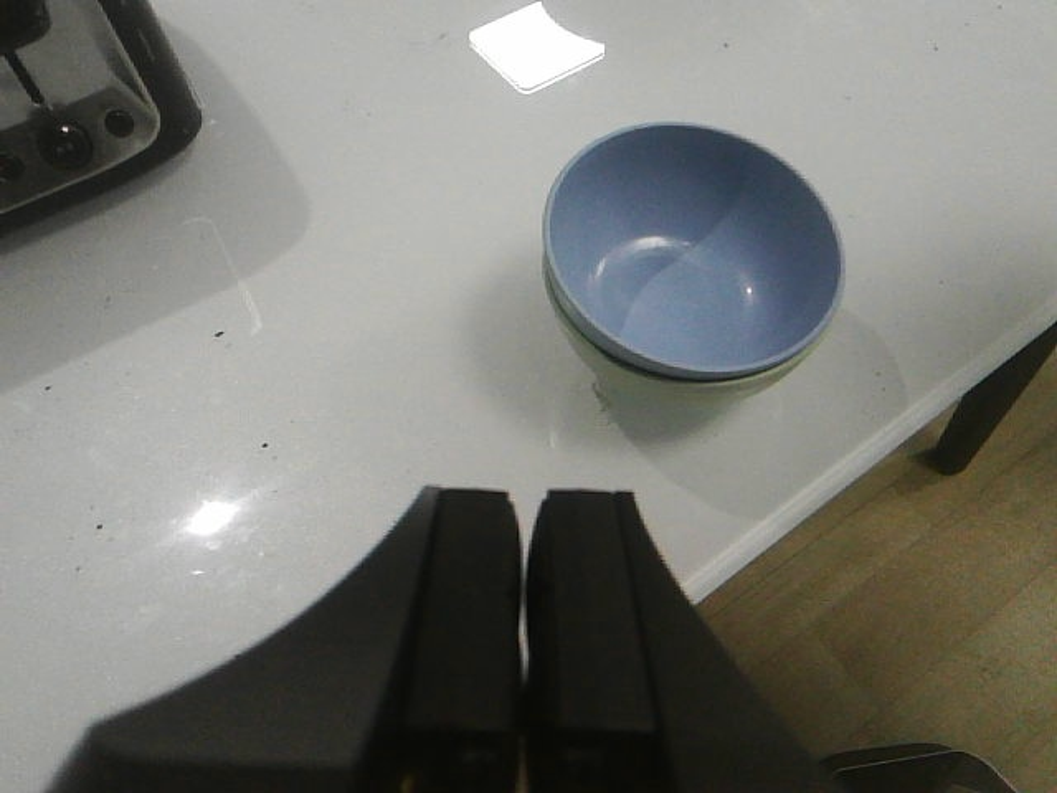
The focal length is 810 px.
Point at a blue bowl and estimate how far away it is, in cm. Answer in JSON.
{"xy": [691, 260], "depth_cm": 41.6}
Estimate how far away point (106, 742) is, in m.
0.062
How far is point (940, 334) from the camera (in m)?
0.411
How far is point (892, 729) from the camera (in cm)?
103.3
